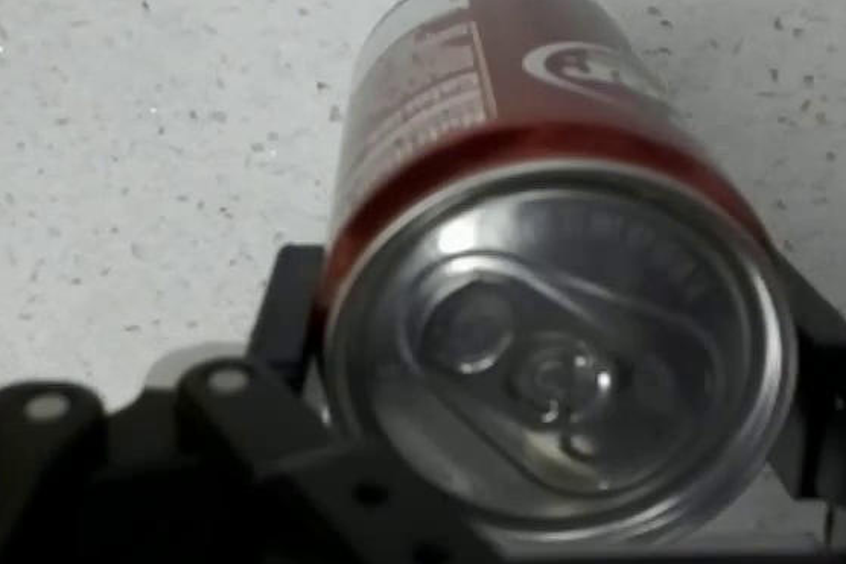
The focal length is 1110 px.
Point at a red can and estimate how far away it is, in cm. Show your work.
Location: (563, 338)
Opposite edges: (327, 265), (767, 248)
Size in the image = √((767 − 327)² + (265 − 248)²) = 440 px
Actual size ≈ 5.4 cm
Depth = focal length × actual size ÷ size in the image = 1110 × 5.4 ÷ 440 = 13.6 cm
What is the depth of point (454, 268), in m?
0.139
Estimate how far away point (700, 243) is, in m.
0.133
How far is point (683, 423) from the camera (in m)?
0.139
